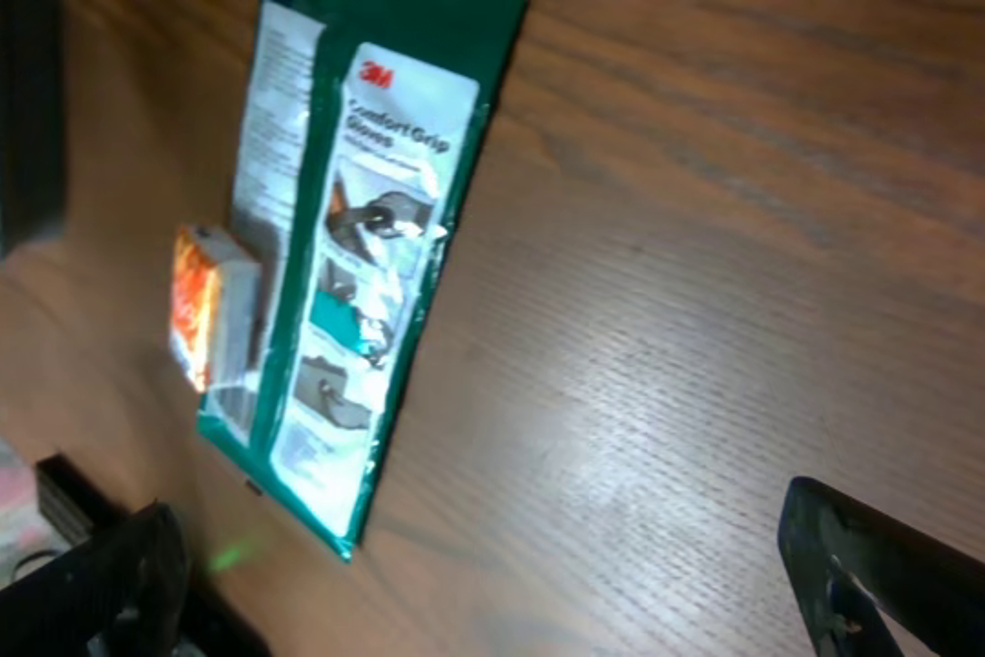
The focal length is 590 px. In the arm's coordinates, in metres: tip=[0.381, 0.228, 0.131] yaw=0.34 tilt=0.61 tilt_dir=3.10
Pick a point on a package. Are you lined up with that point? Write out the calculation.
Package: pixel (376, 70)
Where the gripper would land, going straight down: (685, 355)
Offset right in the picture: about -0.126 m
Offset up in the picture: about 0.105 m
Picture right, in the arm's axes = (cos(yaw), sin(yaw)) = (cos(0.34), sin(0.34)) = (0.943, 0.333)
Picture up, in the arm's axes = (-sin(yaw), cos(yaw)) = (-0.333, 0.943)
Move = offset right * picture right + offset up * picture up = -0.126 * (0.943, 0.333) + 0.105 * (-0.333, 0.943) = (-0.154, 0.057) m
Target = tip + move = (0.381, 0.228) + (-0.154, 0.057) = (0.227, 0.285) m
Length of the move = sqrt((-0.154)^2 + 0.057^2) = 0.164 m
Lined up (within 0.02 m)? 0.164 >= 0.02, so no
